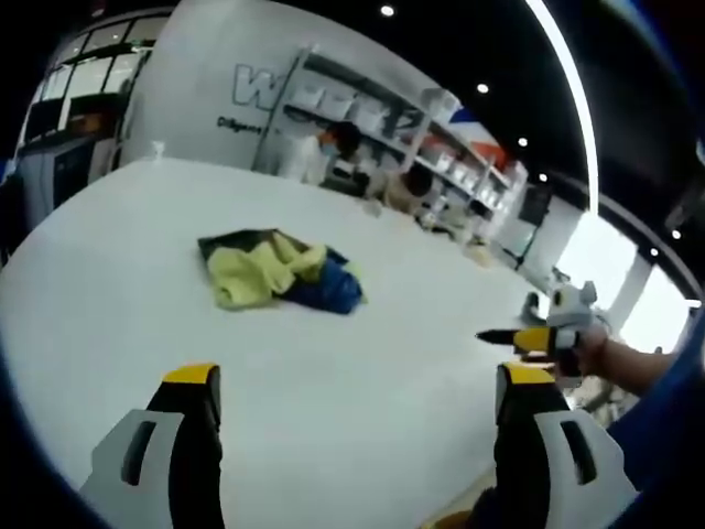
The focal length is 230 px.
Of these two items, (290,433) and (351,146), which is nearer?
(290,433)

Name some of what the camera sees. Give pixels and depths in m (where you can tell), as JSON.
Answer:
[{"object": "bench", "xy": [132, 287]}, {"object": "garment", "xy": [281, 270], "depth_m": 0.328}]

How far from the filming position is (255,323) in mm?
264

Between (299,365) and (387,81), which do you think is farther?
(387,81)

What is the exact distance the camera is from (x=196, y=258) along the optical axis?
311 mm

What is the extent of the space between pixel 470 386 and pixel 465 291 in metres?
0.410

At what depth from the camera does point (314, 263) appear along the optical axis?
0.345 m

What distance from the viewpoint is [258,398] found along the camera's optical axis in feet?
0.597

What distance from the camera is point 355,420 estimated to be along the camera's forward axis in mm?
201

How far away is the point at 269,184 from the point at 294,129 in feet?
6.264

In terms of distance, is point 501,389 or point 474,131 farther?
point 474,131

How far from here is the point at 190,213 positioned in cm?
41.6

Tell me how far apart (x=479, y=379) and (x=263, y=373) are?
333mm

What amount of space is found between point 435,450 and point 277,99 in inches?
114.87

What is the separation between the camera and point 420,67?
2345mm

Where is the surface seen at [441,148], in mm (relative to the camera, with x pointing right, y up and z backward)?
(1300, 1822, -3186)

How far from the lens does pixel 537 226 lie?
1533 mm

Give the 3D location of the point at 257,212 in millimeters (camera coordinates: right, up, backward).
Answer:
(-267, 138, -568)
